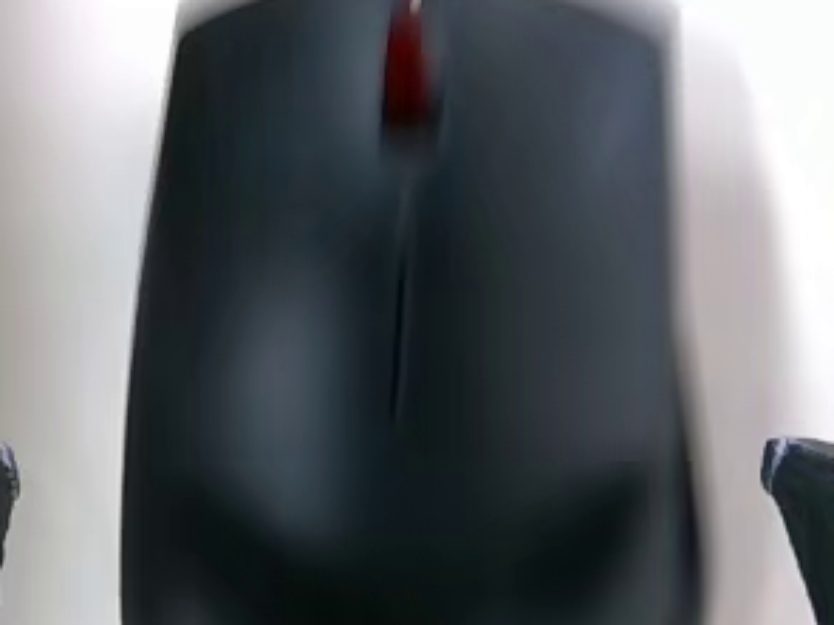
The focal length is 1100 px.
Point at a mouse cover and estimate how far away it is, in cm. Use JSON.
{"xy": [414, 448], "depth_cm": 10.4}
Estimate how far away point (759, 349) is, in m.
0.136
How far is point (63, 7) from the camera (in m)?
0.154
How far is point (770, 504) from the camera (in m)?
0.130
